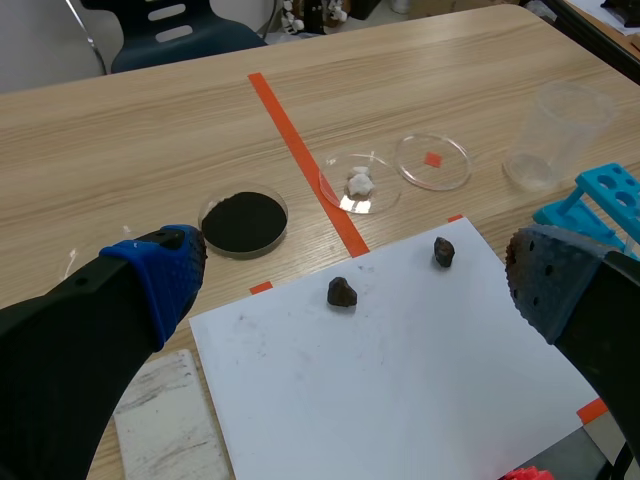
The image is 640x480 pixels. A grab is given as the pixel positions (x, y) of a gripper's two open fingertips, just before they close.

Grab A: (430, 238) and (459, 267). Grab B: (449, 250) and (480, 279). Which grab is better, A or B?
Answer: A

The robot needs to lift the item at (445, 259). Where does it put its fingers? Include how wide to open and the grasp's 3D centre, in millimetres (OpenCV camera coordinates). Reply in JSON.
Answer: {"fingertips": [[421, 254], [460, 255]], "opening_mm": 39, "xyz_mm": [114, 8, 382]}

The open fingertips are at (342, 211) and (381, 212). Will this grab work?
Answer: No

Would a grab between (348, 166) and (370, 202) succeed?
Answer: Yes

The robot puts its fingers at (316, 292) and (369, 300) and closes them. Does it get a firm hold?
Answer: Yes

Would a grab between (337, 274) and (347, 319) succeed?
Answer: Yes

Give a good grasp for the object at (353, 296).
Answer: [[315, 289], [369, 302]]

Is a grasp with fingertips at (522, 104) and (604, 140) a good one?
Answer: Yes

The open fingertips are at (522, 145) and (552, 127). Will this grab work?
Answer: Yes

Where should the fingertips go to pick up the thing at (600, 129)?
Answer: [[523, 102], [606, 140]]

